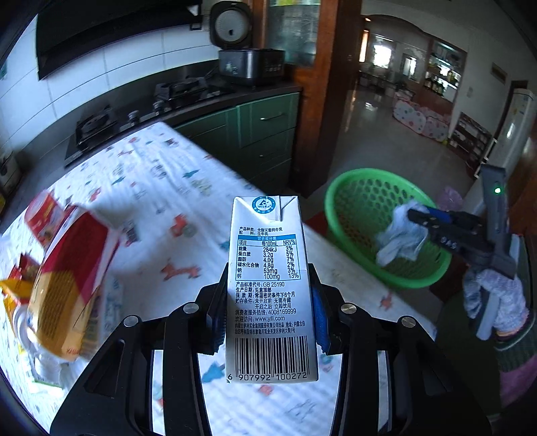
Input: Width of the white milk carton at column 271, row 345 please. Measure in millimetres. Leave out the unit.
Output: 39
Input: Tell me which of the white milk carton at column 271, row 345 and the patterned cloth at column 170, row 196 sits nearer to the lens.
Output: white milk carton
